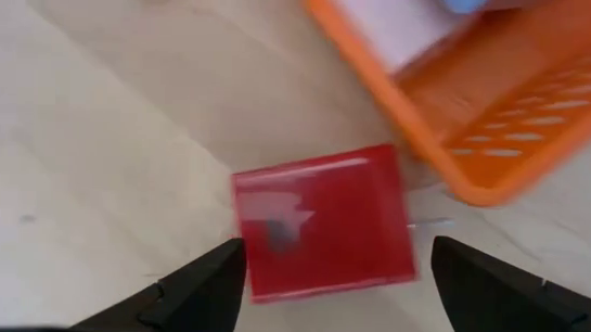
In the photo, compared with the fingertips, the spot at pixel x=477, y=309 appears lower.
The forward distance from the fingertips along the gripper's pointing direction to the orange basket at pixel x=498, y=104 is 1.5 inches.
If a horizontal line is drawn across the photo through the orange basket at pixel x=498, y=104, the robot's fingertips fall below it.
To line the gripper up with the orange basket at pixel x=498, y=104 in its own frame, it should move 2.3 inches to the right and 1.6 inches up.
